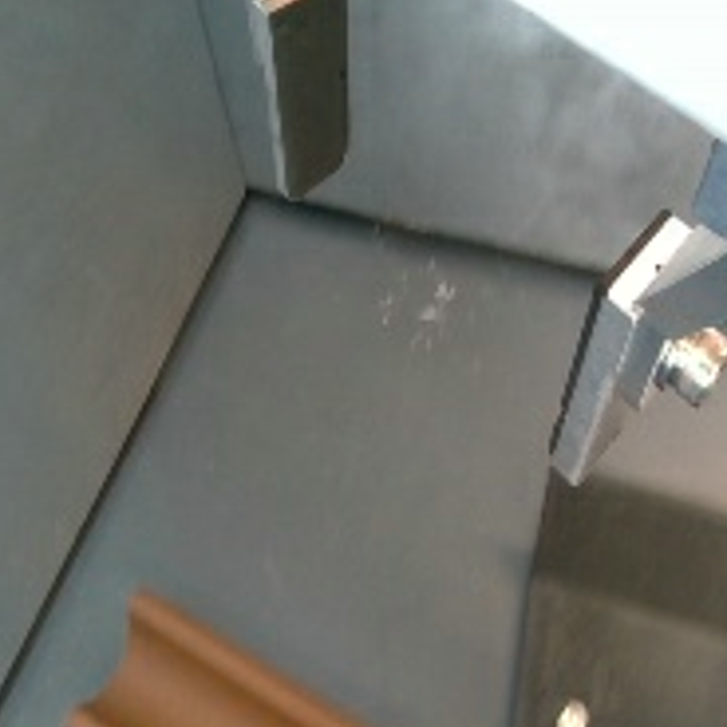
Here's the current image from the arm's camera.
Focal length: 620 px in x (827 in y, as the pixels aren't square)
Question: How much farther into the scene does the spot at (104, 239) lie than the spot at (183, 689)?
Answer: 8.4 centimetres.

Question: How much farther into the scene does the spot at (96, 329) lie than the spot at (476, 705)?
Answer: 6.5 centimetres.

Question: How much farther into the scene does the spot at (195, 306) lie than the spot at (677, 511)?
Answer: 11.8 centimetres.

